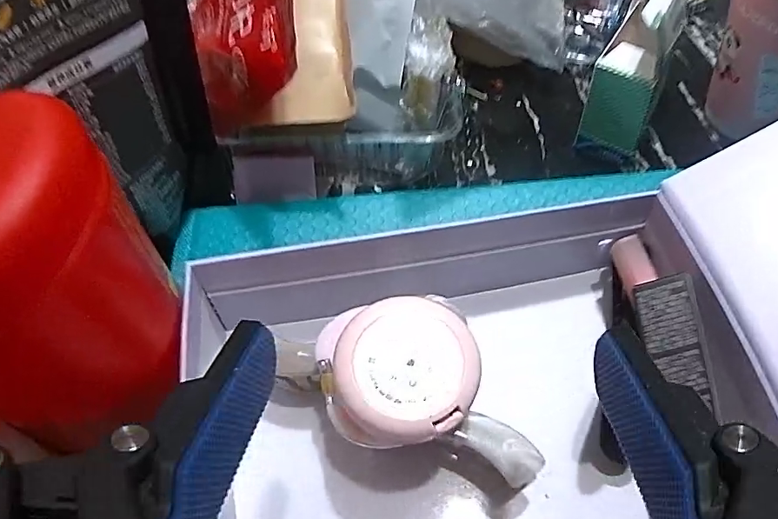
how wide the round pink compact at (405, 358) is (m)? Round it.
Around 0.05 metres

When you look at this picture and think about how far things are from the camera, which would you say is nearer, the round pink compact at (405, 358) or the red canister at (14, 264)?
The red canister

